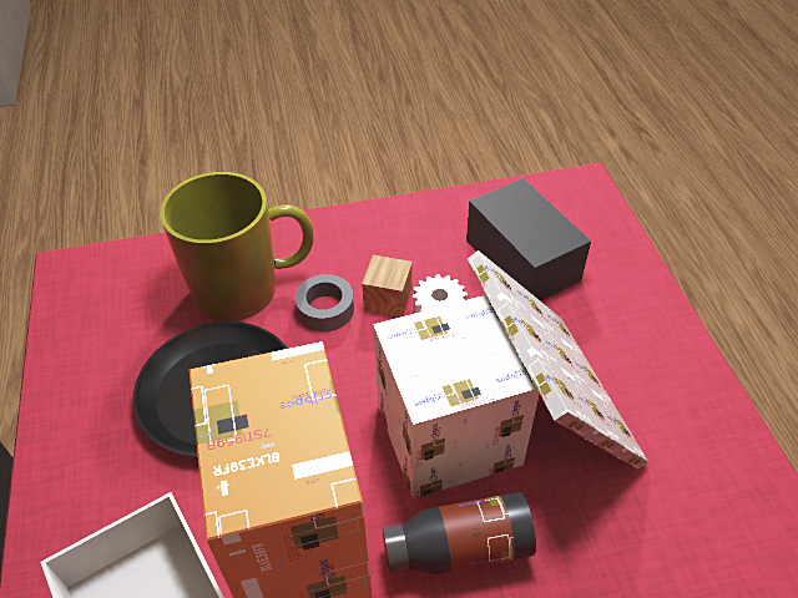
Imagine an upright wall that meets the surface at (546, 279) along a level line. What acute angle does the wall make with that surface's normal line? about 90°
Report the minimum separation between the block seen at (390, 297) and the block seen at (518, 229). about 7.7 cm
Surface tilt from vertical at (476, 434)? about 0°
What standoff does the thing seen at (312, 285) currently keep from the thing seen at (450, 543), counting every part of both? about 19.5 cm
